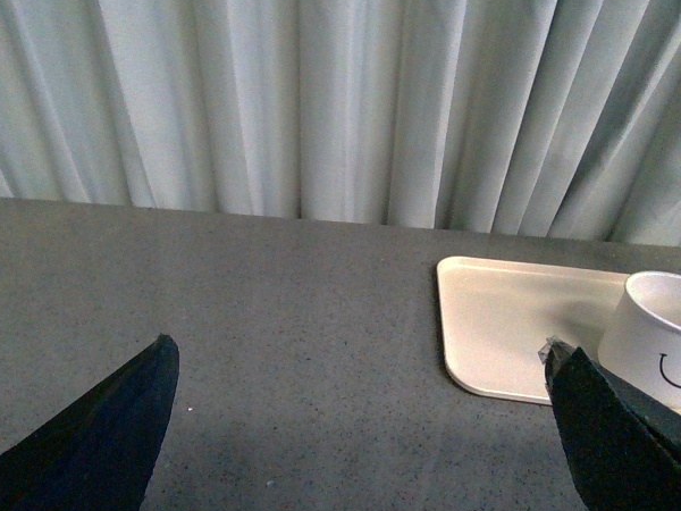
Prompt: How much more forward travel do the fingers need to be level with the mug?
Response: 19.0 cm.

Prompt: teleop check: sideways distance from claw to the mug?
Response: Right: 24.3 cm.

